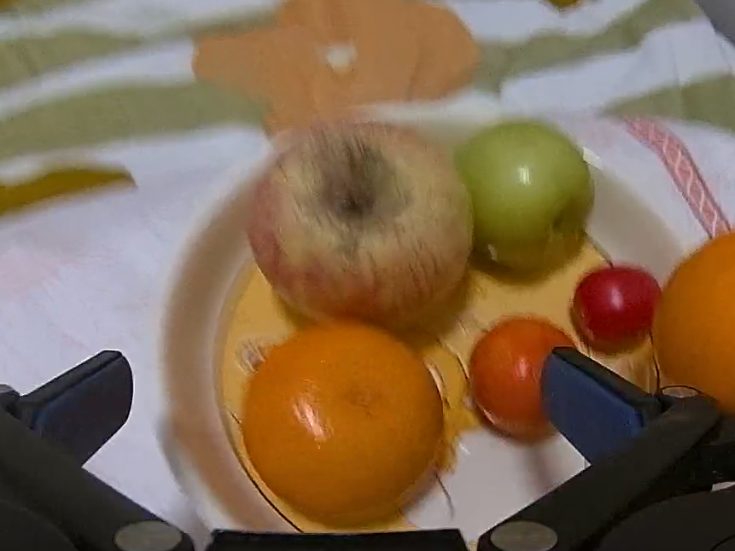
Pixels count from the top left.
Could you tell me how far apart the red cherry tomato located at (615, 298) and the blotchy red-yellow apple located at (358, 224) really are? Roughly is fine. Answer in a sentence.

The distance of the red cherry tomato located at (615, 298) from the blotchy red-yellow apple located at (358, 224) is about 10 cm.

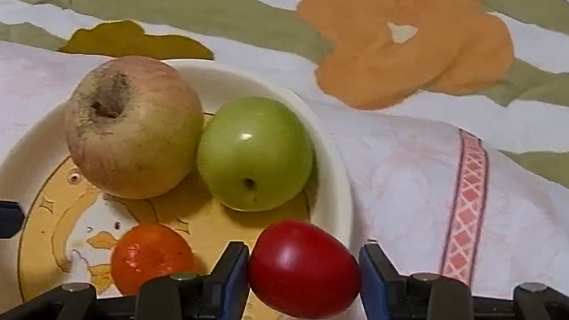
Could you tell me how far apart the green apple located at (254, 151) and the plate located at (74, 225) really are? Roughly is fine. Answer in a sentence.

The distance of the green apple located at (254, 151) from the plate located at (74, 225) is about 12 cm.

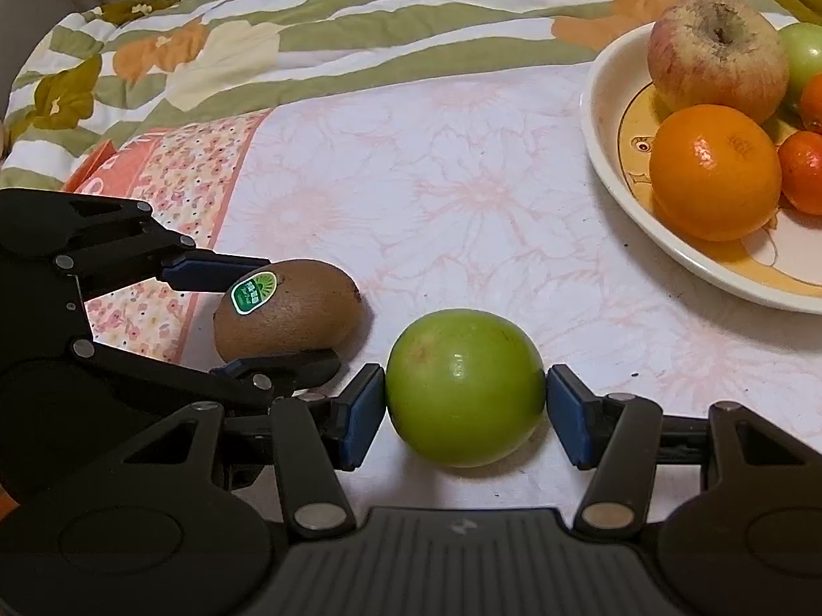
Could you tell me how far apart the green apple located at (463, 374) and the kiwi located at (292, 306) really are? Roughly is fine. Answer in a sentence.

The distance of the green apple located at (463, 374) from the kiwi located at (292, 306) is about 9 cm.

